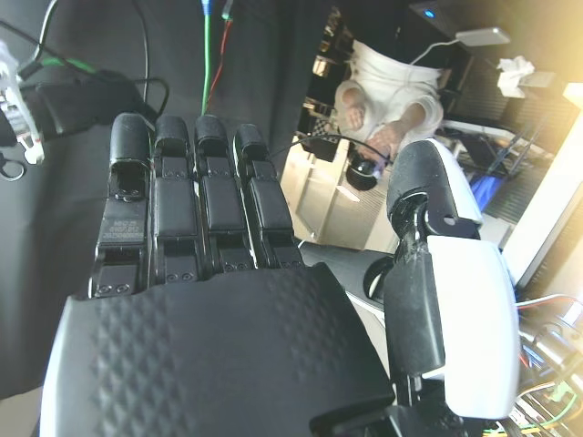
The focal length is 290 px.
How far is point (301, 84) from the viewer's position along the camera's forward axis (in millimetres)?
899

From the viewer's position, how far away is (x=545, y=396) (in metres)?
0.250

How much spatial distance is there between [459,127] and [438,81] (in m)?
0.313

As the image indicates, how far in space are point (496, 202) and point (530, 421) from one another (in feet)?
5.043

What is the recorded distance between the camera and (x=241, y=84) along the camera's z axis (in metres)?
0.749

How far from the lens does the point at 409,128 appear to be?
123.5 centimetres

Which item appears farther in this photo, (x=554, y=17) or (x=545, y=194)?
(x=554, y=17)

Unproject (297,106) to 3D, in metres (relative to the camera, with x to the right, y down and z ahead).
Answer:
(0.012, -0.413, 0.930)

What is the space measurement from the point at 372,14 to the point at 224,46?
68.4 centimetres

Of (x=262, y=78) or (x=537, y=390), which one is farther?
(x=262, y=78)

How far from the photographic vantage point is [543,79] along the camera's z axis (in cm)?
80.1

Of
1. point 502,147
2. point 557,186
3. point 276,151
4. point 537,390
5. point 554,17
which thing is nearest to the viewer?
point 537,390

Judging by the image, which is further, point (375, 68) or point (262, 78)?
point (375, 68)

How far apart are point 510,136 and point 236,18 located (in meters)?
1.261

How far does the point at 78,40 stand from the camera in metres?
0.474

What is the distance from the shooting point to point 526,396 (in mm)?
258

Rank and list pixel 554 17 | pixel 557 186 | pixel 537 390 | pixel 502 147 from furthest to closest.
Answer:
pixel 502 147 → pixel 554 17 → pixel 557 186 → pixel 537 390

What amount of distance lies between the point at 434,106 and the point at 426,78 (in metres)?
0.122

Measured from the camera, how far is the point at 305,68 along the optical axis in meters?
0.879

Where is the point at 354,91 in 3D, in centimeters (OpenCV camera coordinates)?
(27.6, -65.1, 130.2)

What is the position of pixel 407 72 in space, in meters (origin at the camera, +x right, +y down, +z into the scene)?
(0.465, -0.667, 1.164)

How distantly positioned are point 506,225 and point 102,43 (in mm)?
1832

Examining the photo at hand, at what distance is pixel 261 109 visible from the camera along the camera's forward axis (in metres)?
0.834
